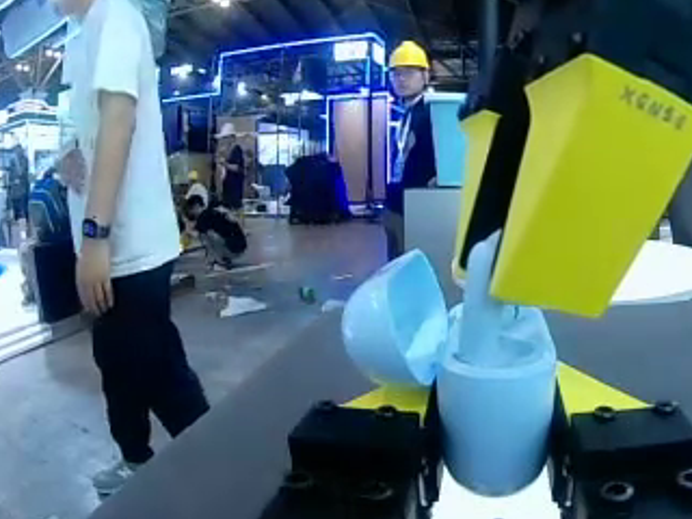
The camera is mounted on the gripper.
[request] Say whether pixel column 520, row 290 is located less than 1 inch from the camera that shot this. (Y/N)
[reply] N
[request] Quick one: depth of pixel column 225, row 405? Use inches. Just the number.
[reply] 16.3
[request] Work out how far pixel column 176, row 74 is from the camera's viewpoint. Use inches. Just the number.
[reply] 246.3
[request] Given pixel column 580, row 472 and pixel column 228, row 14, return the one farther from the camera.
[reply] pixel column 228, row 14
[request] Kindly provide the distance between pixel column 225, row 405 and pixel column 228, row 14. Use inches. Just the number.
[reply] 274.5
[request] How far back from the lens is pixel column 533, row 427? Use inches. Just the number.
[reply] 3.4
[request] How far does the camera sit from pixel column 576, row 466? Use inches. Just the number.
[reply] 2.8
